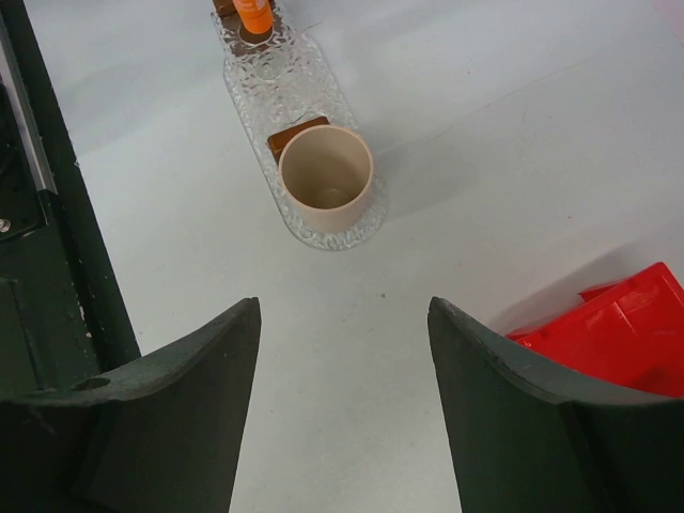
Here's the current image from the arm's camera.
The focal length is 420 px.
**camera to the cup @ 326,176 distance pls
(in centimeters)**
Roughly 42.1 cm

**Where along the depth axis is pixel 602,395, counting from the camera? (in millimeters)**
Roughly 63 mm

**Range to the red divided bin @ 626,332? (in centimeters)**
Roughly 41.3 cm

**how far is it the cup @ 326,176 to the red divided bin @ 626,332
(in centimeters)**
Roughly 33.9 cm

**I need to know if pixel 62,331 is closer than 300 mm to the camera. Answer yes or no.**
No

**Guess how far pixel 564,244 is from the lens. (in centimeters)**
Roughly 43.8 cm

